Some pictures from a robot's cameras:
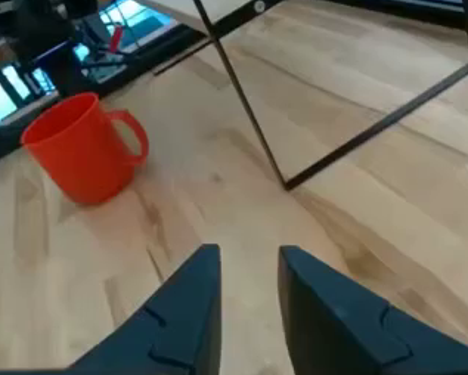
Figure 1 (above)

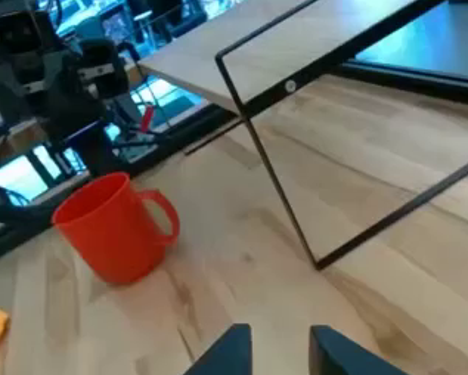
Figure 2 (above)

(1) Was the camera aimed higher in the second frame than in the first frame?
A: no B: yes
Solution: B: yes
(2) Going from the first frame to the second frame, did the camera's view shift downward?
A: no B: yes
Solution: A: no
